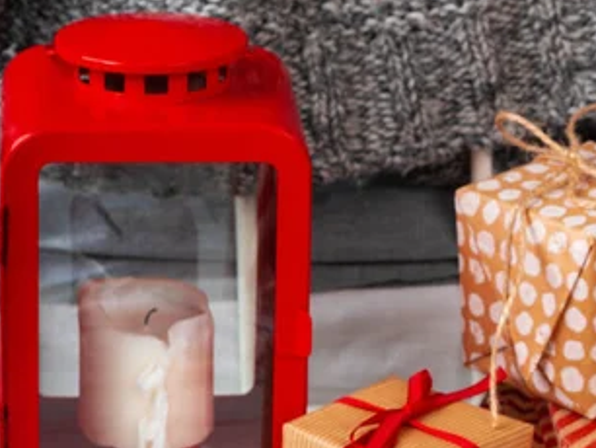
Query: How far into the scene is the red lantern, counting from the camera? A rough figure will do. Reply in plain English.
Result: Approximately 95 cm.
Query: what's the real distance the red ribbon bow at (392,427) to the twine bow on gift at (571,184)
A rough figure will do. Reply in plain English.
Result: Looks like 12 cm.
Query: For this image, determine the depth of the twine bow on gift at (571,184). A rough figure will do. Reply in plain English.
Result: It's 96 cm away.
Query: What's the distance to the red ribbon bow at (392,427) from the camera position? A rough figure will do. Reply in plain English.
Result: It's 91 cm away.
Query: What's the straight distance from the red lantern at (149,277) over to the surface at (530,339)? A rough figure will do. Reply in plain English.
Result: My estimate is 15 cm.
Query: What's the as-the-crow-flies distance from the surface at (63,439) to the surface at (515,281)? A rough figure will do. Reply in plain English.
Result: Estimated: 18 cm.
